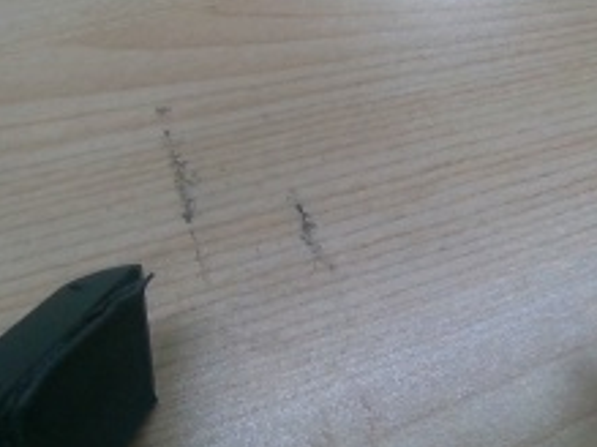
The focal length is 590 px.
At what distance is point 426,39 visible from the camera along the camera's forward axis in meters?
0.14

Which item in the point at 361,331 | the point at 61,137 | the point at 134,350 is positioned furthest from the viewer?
the point at 61,137

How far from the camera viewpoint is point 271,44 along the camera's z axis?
13.9cm

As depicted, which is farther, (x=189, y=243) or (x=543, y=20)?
(x=543, y=20)

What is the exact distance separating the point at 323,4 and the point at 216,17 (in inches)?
1.00

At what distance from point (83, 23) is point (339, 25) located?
59 mm

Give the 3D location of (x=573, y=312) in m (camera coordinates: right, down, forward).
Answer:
(0.051, 0.016, 0.105)

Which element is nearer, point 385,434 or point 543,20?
point 385,434

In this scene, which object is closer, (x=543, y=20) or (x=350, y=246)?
(x=350, y=246)

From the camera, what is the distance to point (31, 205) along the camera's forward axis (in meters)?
0.12

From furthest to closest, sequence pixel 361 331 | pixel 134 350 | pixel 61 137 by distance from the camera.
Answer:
pixel 61 137 → pixel 361 331 → pixel 134 350

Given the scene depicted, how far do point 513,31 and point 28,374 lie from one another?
0.13 metres

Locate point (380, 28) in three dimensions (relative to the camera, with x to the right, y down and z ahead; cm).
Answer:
(1.9, -4.6, 14.1)

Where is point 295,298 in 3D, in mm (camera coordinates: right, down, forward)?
(0, 14, 108)

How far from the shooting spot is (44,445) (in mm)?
63

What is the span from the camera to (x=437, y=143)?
12.4cm

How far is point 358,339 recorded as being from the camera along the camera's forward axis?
0.10 meters

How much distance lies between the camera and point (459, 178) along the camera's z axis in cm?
12.0

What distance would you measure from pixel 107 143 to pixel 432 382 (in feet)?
0.27

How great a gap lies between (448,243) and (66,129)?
0.08 metres

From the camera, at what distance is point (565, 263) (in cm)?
11.0

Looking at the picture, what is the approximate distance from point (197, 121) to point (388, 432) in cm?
7.4

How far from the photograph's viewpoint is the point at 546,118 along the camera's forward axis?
0.13 m
